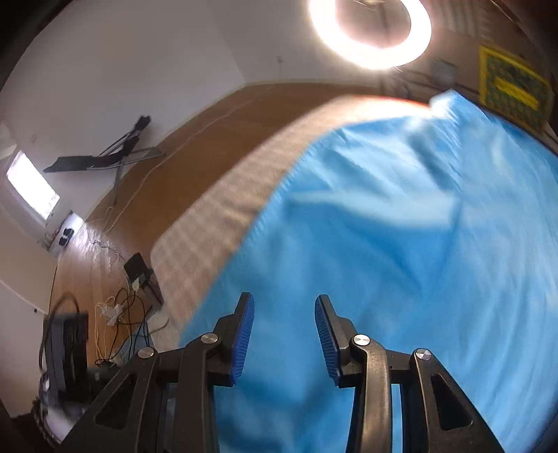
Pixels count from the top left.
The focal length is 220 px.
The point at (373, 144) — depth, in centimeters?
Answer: It's about 28.6 centimeters away.
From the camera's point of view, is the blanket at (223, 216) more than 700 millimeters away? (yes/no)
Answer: no
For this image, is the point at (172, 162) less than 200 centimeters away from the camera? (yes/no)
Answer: yes
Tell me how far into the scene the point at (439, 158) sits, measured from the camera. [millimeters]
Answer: Around 224 millimeters.
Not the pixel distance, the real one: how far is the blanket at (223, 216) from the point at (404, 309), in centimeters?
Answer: Straight line: 27.1 centimeters.
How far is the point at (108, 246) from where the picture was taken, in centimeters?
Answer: I'd estimate 102.8 centimeters.
